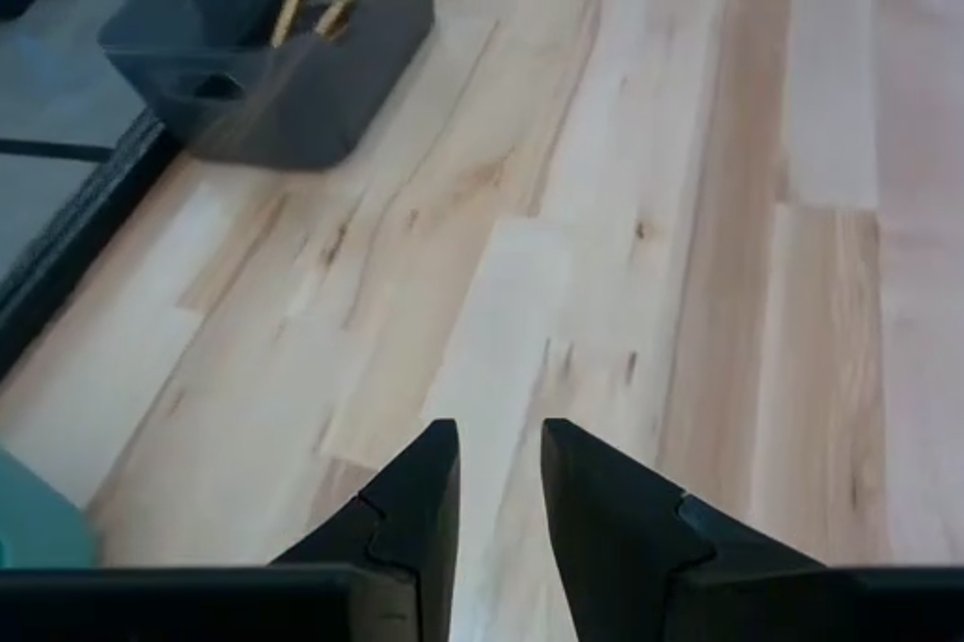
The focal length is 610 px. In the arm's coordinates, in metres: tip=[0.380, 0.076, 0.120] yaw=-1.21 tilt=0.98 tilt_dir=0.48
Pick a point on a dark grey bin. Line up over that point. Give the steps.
Dark grey bin: pixel (261, 105)
Where the gripper would land: (536, 604)
Gap right in the image ≈ -0.125 m
Gap up in the image ≈ 0.245 m
Image right, in the arm's axes = (cos(yaw), sin(yaw)) = (cos(-1.21), sin(-1.21)) = (0.353, -0.936)
Image up, in the arm's axes = (-sin(yaw), cos(yaw)) = (0.936, 0.353)
Move = gap right × image right + gap up × image up = -0.125 × (0.353, -0.936) + 0.245 × (0.936, 0.353) = (0.185, 0.203) m
Target = tip + move = (0.380, 0.076) + (0.185, 0.203) = (0.565, 0.279) m
Distance to move = √(0.185² + 0.203²) = 0.275 m
Lined up before the move (within 0.02 m)? 0.275 ≥ 0.02, so no
